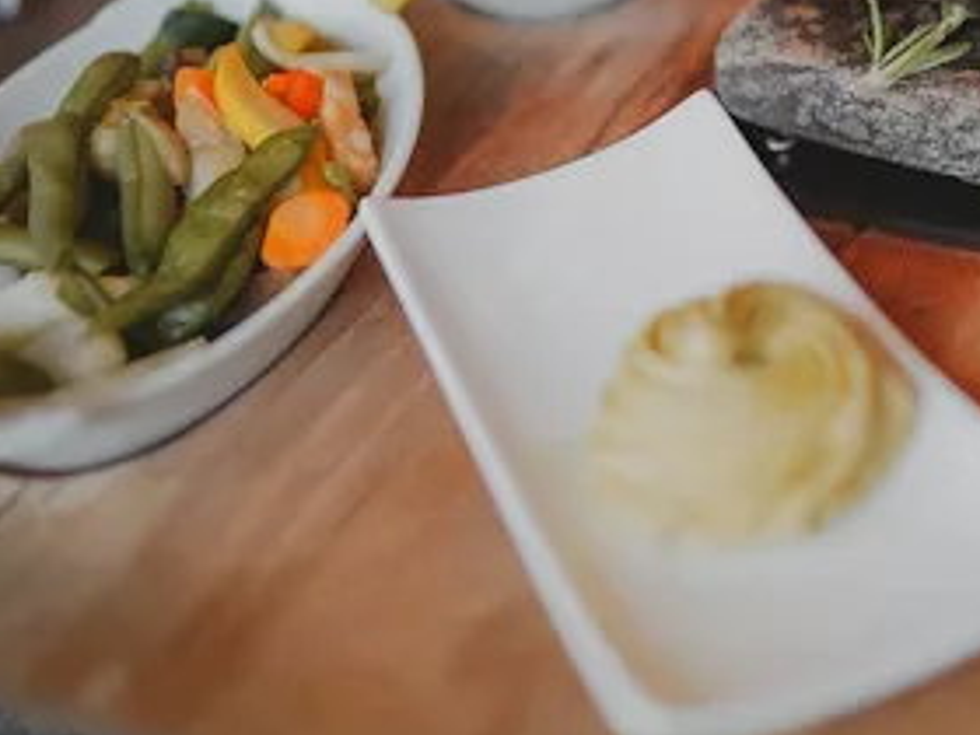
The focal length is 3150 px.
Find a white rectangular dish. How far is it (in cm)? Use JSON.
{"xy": [687, 603], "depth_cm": 65.8}
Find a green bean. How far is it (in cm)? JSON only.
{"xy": [215, 229], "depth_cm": 73.8}
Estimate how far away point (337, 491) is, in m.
0.71
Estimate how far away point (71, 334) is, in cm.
72.1
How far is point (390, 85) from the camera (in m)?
0.80
